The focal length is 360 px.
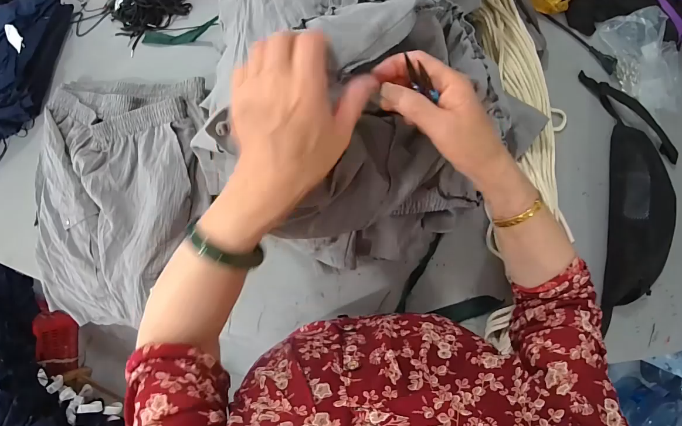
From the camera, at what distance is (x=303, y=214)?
0.37 meters

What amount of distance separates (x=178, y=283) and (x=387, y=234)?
28.0cm

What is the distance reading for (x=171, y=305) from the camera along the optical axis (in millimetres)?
271

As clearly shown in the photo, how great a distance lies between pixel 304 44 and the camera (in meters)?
0.23

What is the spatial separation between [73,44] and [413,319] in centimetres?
100.3

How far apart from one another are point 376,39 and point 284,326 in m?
0.43

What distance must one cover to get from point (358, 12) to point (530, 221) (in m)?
0.23

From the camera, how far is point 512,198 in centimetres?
28.8

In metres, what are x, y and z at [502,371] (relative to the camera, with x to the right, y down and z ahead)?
(0.135, 0.127, 0.250)

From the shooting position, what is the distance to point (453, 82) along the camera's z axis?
0.854ft

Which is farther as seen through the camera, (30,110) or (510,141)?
(30,110)

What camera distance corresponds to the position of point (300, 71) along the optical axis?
226 millimetres

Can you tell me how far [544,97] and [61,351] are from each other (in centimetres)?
199.3

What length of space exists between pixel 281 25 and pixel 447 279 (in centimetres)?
40.0

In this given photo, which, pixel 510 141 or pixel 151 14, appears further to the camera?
pixel 151 14

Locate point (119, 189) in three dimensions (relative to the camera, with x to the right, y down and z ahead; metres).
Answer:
(-0.392, -0.038, 0.554)

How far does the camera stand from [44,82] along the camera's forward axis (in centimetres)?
64.2

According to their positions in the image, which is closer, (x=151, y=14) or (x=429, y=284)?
(x=429, y=284)

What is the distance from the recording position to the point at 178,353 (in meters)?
0.26

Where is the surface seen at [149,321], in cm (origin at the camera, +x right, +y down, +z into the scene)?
(-16.7, 10.0, 27.9)

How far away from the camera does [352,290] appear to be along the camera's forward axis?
0.52m
